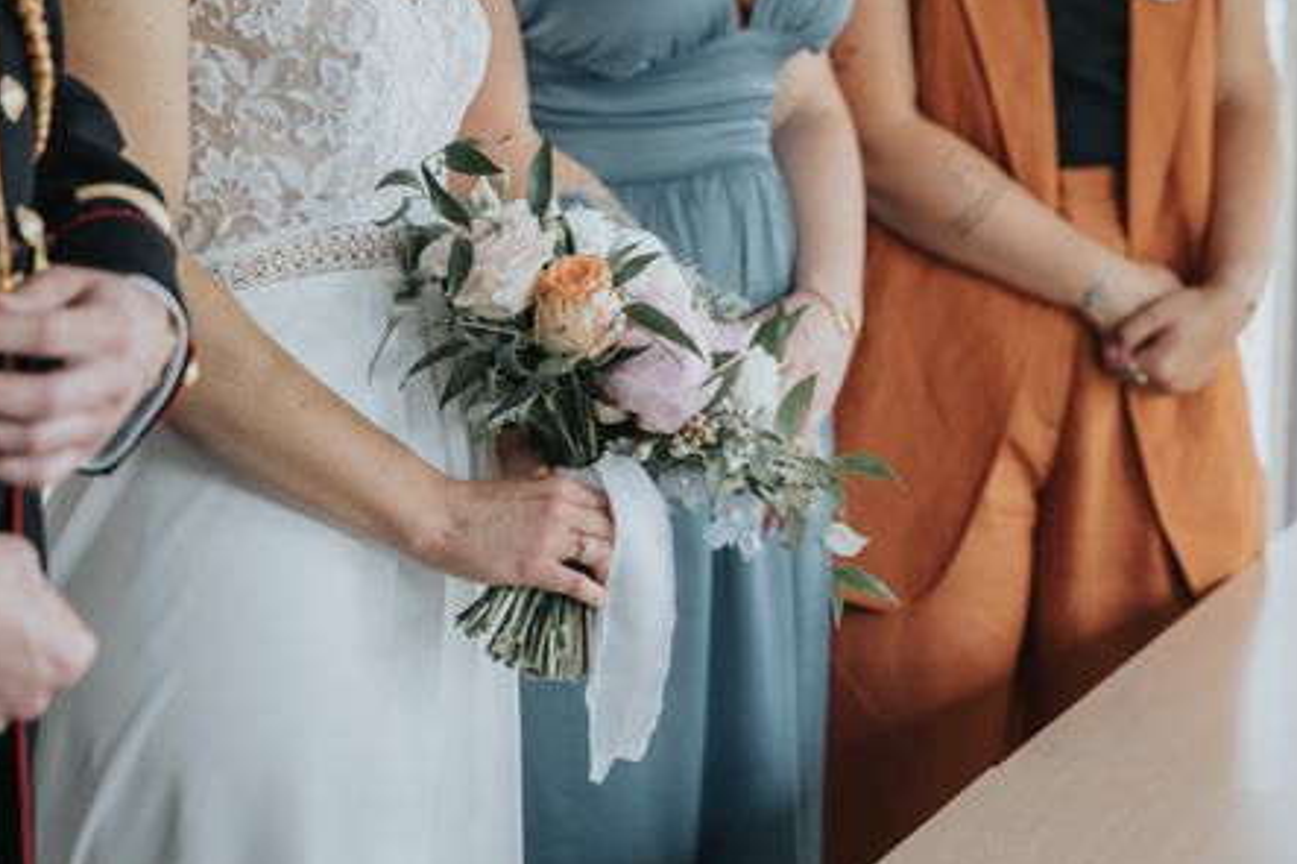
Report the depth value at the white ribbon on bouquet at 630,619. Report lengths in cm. 266cm
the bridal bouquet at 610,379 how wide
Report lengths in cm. 29cm
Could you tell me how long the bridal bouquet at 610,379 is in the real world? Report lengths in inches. 17in
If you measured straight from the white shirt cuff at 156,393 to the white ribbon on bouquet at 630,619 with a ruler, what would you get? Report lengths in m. 0.59m
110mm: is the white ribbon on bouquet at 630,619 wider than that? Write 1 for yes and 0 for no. 0
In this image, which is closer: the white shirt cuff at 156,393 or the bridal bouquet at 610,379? The white shirt cuff
